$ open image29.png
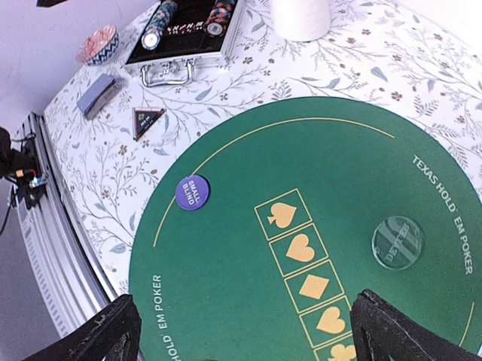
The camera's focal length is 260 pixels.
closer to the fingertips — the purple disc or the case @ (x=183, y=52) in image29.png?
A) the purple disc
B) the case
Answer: A)
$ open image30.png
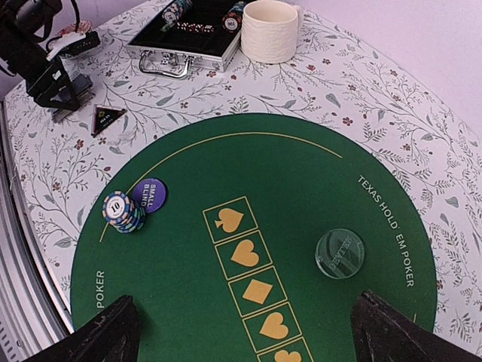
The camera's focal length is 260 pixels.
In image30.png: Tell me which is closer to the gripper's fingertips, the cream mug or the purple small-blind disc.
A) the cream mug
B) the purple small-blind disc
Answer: B)
